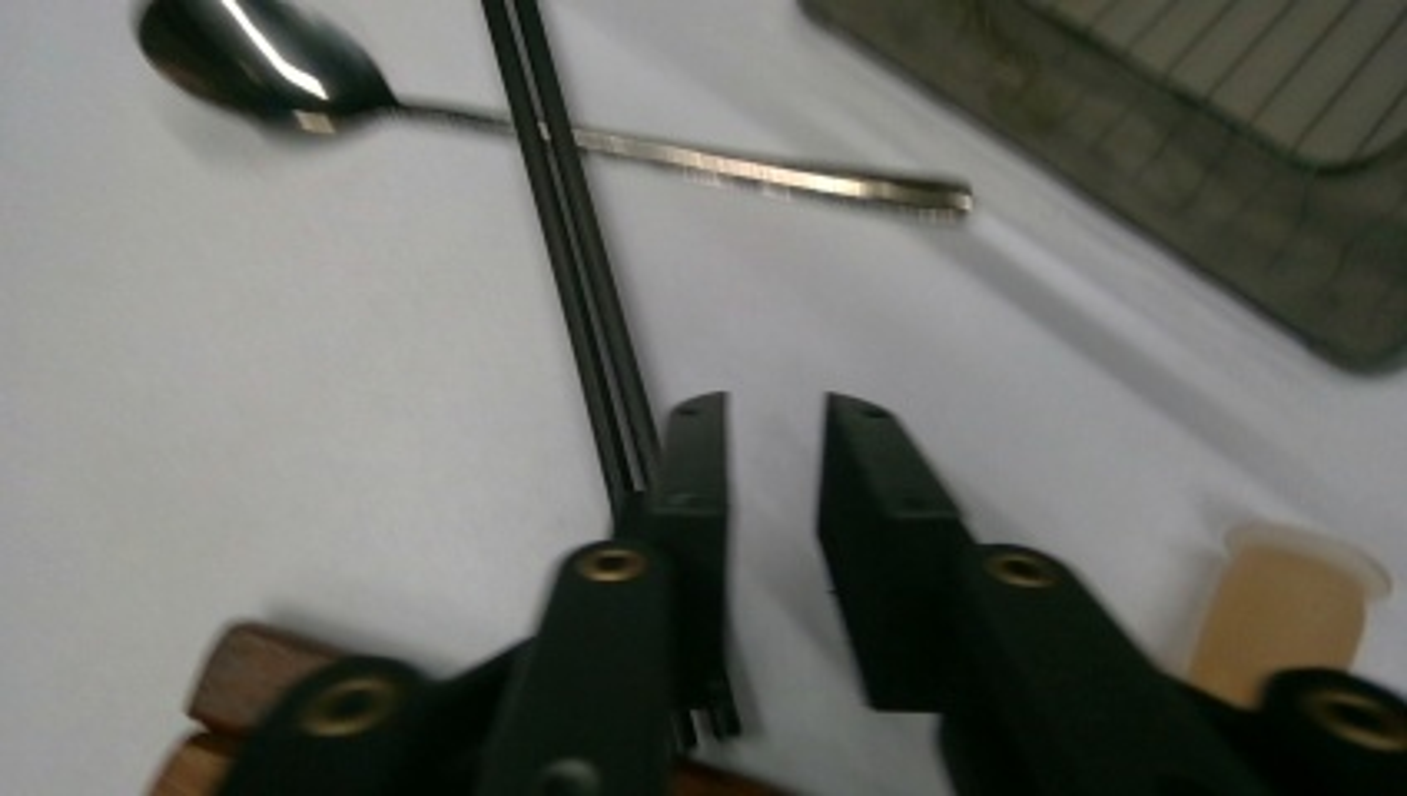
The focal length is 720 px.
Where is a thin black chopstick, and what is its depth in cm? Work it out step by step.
Pixel: (598, 330)
Edges: (551, 258), (603, 245)
Size in the image = √((603 − 551)² + (258 − 245)²) = 54 px
Physical size ≈ 1.1 cm
Distance = focal length × physical size ÷ size in the image = 720 × 1.1 ÷ 54 = 14.7 cm
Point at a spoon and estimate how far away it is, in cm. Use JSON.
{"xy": [250, 54], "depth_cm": 16.0}
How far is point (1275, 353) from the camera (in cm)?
14.1
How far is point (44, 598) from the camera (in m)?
0.129
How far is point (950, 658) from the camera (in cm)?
6.7
